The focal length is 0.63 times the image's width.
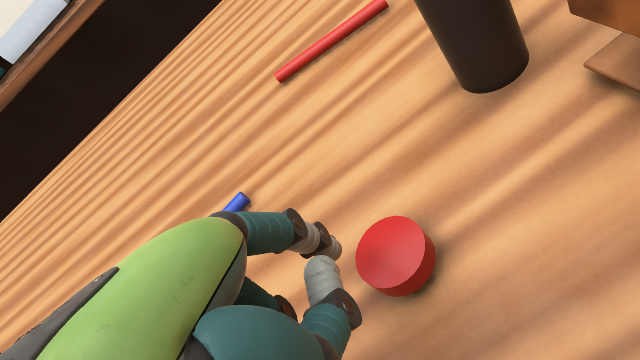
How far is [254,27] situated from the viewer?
0.609 meters

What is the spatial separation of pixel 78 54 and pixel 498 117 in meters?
1.621

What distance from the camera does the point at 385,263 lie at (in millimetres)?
223

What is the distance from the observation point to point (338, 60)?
16.34 inches

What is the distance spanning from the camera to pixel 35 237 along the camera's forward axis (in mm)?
707

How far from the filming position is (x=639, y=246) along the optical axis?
180 mm

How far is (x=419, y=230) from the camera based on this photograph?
8.84 inches

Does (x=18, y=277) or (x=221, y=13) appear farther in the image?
(x=221, y=13)

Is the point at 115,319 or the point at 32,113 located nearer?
the point at 115,319

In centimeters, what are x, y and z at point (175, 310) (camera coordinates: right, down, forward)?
(-3.2, 2.9, 9.1)

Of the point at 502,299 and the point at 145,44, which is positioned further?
the point at 145,44

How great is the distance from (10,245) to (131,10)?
0.995m

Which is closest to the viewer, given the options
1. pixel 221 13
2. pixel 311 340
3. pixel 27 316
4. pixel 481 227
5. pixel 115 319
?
pixel 115 319

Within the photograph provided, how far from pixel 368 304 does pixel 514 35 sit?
0.188m

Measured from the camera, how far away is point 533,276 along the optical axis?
0.199 meters

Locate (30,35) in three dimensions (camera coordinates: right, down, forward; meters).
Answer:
(-0.728, -0.363, 1.024)

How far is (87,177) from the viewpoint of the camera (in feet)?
2.330

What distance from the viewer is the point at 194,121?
1.825 ft

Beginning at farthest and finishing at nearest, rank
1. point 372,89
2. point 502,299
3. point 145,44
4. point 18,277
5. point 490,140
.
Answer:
point 145,44 → point 18,277 → point 372,89 → point 490,140 → point 502,299

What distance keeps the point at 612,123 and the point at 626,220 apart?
0.057 metres

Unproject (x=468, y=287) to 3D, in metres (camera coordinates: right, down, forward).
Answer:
(0.078, 0.057, 0.215)

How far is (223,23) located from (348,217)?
54.9cm

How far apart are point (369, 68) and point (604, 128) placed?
205 mm
